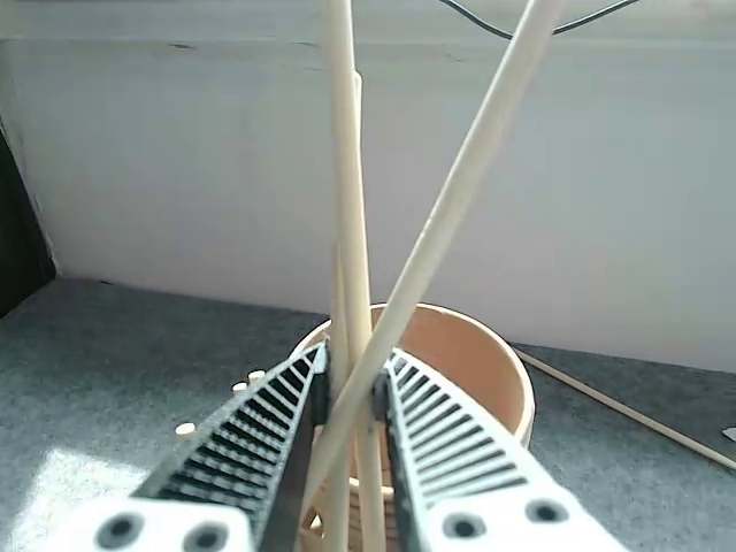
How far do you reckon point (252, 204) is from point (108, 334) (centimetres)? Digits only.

17.9

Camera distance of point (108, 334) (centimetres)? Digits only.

47.3

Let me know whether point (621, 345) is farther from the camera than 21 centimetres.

Yes.

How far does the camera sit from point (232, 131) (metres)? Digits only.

0.418

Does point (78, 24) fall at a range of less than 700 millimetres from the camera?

Yes.

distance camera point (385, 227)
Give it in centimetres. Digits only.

42.9

